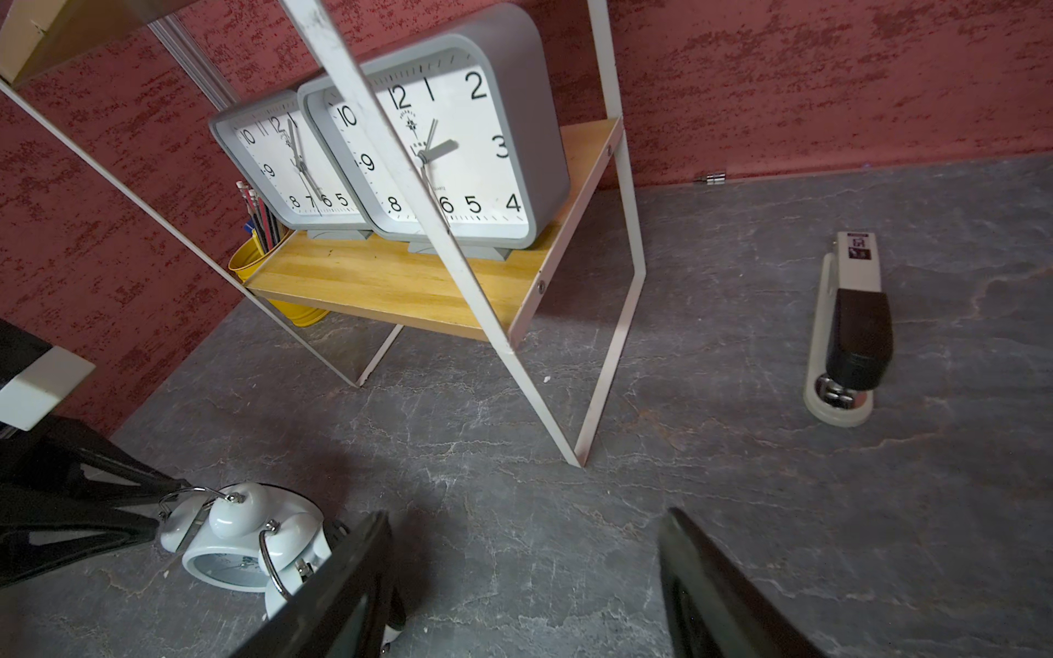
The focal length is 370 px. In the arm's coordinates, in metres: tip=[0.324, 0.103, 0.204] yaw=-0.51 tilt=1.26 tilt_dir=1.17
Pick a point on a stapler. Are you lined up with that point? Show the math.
Stapler: pixel (850, 355)
Going straight down, the gripper lands at: (627, 638)
Error right in the picture ≈ 0.164 m
Error up in the picture ≈ 0.113 m
Picture right, in the arm's axes = (cos(yaw), sin(yaw)) = (cos(-0.51), sin(-0.51)) = (0.873, -0.488)
Picture up, in the arm's axes = (-sin(yaw), cos(yaw)) = (0.488, 0.873)
Move = error right × picture right + error up × picture up = 0.164 × (0.873, -0.488) + 0.113 × (0.488, 0.873) = (0.198, 0.019) m
New position = tip + move = (0.324, 0.103) + (0.198, 0.019) = (0.522, 0.122) m
Distance to move = √(0.198² + 0.019²) = 0.199 m
Lined up (within 0.02 m)? 0.199 ≥ 0.02, so no
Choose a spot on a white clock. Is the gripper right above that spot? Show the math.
White clock: pixel (261, 131)
Going straight down, the gripper lands at: (627, 638)
Error right in the picture ≈ -0.195 m
Error up in the picture ≈ 0.269 m
Picture right, in the arm's axes = (cos(yaw), sin(yaw)) = (cos(-0.51), sin(-0.51)) = (0.873, -0.488)
Picture up, in the arm's axes = (-sin(yaw), cos(yaw)) = (0.488, 0.873)
Move = error right × picture right + error up × picture up = -0.195 × (0.873, -0.488) + 0.269 × (0.488, 0.873) = (-0.039, 0.330) m
New position = tip + move = (0.324, 0.103) + (-0.039, 0.330) = (0.285, 0.433) m
Distance to move = √((-0.039)² + 0.330²) = 0.332 m
Lined up (within 0.02 m)? 0.332 ≥ 0.02, so no
